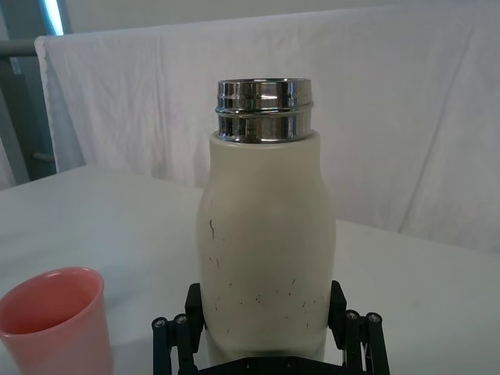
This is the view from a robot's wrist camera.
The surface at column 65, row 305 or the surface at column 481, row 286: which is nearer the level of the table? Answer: The surface at column 481, row 286
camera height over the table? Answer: About 229 mm
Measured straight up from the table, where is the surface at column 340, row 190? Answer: About 31 mm
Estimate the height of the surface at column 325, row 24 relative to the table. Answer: About 286 mm
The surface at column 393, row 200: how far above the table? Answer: About 30 mm
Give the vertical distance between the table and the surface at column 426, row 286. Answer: About 0 mm
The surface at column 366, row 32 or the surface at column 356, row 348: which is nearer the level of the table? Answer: The surface at column 356, row 348
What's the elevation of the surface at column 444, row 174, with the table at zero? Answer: About 81 mm
